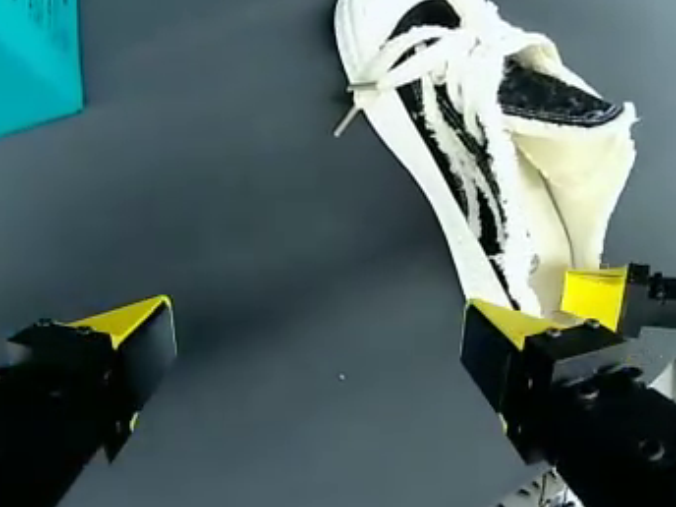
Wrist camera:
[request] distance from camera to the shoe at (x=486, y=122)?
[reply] 15.8 centimetres
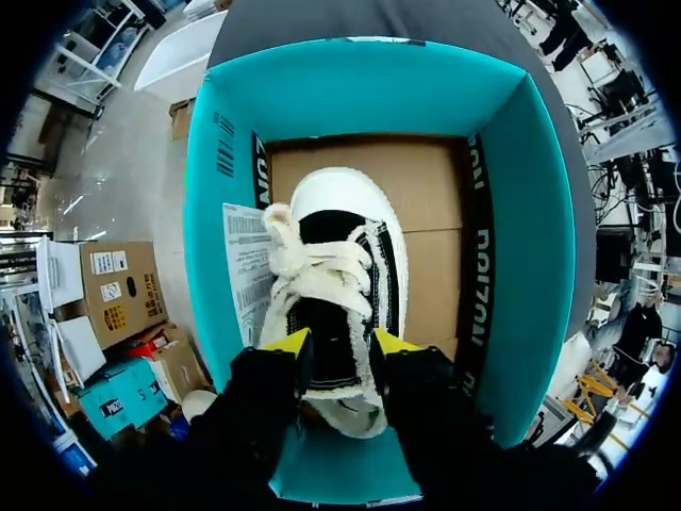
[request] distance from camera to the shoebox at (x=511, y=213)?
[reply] 15.1 centimetres
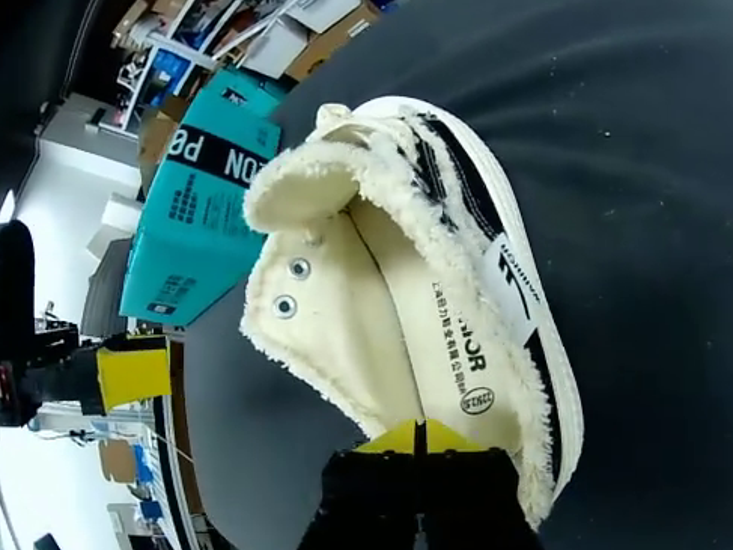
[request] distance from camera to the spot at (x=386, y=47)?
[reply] 31.3 centimetres
